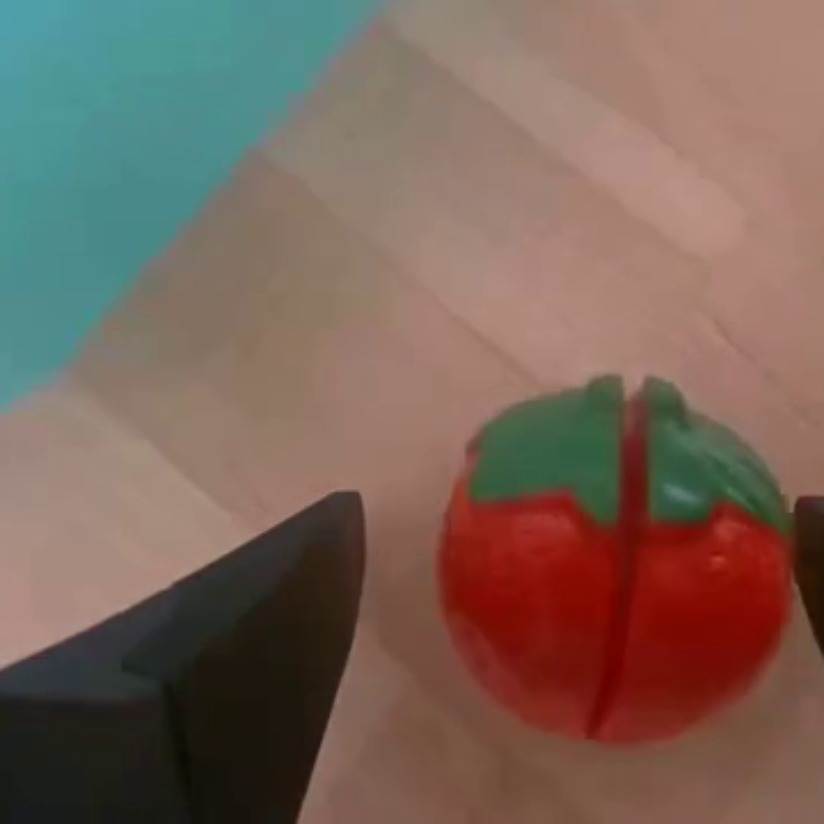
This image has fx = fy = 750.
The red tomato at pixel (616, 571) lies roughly 3.0 centimetres from the fingertips.
